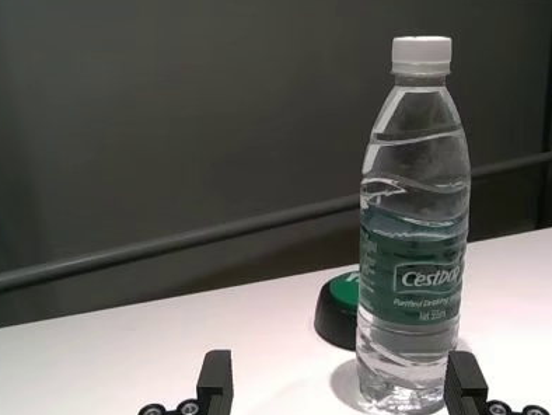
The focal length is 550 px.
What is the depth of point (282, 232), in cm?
106.3
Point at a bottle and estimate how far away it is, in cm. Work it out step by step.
Position in the image: (416, 168)
Edge pixels: (361, 224), (467, 227)
Size in the image = sqrt((467 - 361)**2 + (227 - 224)**2) = 106 px
Actual size ~ 6.1 cm
Depth = focal length * actual size / size in the image = 550 * 6.1 / 106 = 31.7 cm
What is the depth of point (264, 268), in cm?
106.5
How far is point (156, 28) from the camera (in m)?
0.823
